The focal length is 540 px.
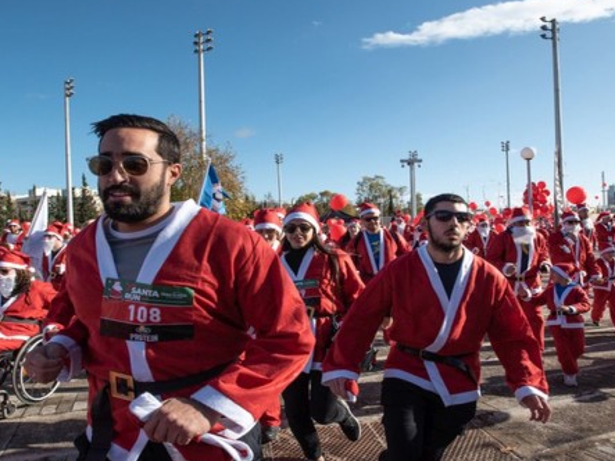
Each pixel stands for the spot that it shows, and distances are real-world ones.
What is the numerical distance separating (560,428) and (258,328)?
12.4ft

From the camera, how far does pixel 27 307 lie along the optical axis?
5.88m

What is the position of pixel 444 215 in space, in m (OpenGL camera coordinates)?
(0.80, 0.08, -3.14)

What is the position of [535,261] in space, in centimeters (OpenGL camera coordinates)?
(307, -42, -723)

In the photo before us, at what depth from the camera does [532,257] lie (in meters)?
7.20

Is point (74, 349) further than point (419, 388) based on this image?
No

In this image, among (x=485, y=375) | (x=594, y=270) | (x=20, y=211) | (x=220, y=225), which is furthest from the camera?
(x=20, y=211)

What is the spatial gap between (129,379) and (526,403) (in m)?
2.05

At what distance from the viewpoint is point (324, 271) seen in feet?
13.7

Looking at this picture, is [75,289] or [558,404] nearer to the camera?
[75,289]

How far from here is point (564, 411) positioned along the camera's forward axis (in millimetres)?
4958

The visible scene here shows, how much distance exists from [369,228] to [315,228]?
4564mm

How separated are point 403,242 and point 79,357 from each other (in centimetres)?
789

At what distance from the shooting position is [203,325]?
6.17ft

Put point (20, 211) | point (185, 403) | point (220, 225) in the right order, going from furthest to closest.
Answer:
point (20, 211), point (220, 225), point (185, 403)

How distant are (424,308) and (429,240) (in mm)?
447

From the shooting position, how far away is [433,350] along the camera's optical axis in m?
2.95

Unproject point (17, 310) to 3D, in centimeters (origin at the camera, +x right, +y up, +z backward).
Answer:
(-310, -86, -583)

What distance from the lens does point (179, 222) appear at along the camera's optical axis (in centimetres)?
198

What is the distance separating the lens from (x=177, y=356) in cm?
186

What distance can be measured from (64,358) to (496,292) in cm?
223

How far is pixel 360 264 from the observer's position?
889 cm
